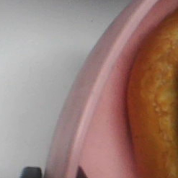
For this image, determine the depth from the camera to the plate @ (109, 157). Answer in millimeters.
137mm
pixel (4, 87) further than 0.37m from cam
no
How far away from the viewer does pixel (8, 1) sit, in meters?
0.239m
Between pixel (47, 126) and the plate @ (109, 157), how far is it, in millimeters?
120mm
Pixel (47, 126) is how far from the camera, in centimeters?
25.1cm
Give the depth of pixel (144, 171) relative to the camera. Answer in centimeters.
13.8cm
